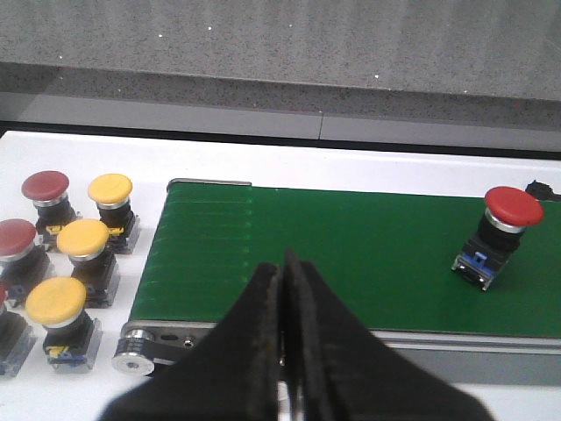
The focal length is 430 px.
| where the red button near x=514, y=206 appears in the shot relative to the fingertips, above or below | Above |
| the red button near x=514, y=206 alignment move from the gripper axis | Right by 175 millimeters and down by 50 millimeters |
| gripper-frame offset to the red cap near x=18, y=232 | Left by 206 millimeters, down by 80 millimeters and forward by 220 millimeters |
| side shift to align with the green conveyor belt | Right by 91 millimeters |
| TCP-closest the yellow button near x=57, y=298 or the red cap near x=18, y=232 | The yellow button |
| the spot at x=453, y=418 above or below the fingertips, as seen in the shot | Below |
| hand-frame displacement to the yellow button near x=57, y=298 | Left by 153 millimeters, down by 104 millimeters and forward by 164 millimeters |
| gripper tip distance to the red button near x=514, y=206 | 269 millimeters |
